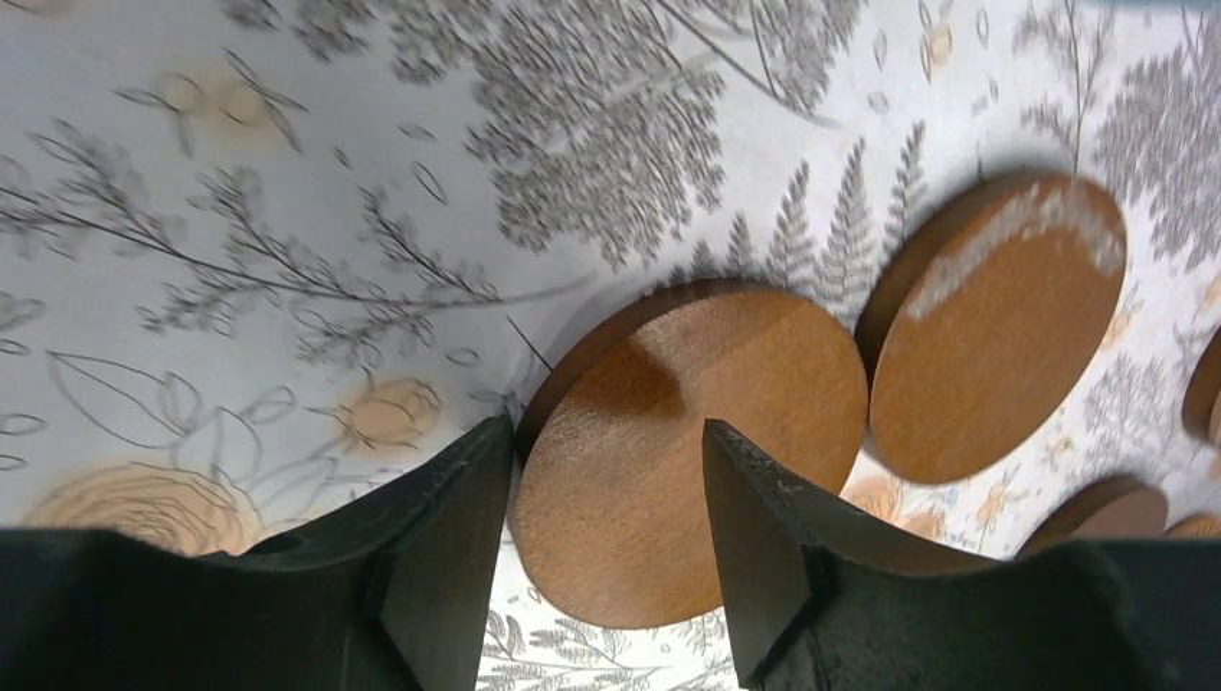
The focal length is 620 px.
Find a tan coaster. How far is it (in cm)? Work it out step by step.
Location: (726, 351)
Edge pixels: (534, 582), (821, 309)
Size in pixels = sqrt((821 - 534)^2 + (582 - 309)^2) = 396 px
Physical size: about 10.4 cm
Depth = focal length * physical size / size in pixels = 620 * 10.4 / 396 = 16.3 cm
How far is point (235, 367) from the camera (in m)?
0.121
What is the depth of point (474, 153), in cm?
12.2
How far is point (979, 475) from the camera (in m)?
0.250
